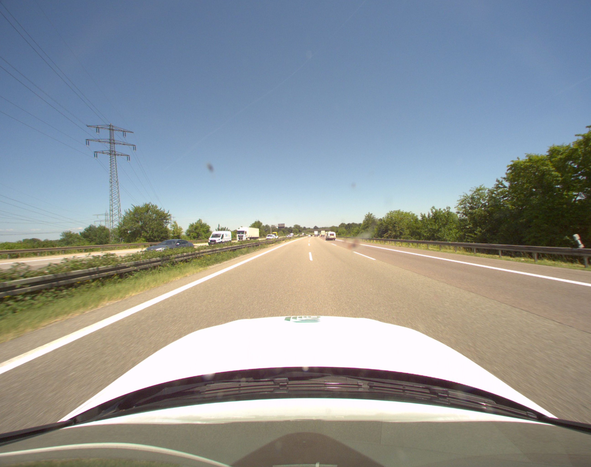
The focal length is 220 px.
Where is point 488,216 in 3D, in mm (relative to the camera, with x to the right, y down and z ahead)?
(16833, -1349, 19667)

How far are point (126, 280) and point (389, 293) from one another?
808 centimetres

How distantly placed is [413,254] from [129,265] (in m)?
15.7

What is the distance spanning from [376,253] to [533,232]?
31.0 feet

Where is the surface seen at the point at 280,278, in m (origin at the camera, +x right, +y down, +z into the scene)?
(-0.68, 1.60, 7.82)

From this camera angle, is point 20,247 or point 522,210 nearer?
point 522,210

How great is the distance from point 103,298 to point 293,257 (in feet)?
33.9

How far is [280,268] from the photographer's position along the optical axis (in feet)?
33.3

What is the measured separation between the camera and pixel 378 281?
700 centimetres

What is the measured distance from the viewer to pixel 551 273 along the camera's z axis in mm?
7910

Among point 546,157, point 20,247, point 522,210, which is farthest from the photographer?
point 20,247

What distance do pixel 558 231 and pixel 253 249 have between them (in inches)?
886

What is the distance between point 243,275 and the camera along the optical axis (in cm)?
854

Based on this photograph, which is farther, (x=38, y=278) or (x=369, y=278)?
(x=369, y=278)

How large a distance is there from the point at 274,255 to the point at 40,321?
1282 centimetres

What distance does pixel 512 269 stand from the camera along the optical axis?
873 cm

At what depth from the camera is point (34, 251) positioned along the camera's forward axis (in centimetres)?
1983

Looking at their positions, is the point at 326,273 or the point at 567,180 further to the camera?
the point at 567,180

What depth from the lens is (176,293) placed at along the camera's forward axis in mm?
5884

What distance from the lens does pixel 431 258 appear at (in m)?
13.4

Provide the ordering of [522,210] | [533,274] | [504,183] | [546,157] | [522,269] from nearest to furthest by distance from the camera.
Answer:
[533,274] < [522,269] < [546,157] < [522,210] < [504,183]

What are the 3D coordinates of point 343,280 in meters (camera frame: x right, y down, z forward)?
(1.42, 1.55, 7.16)

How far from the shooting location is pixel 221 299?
5297 mm
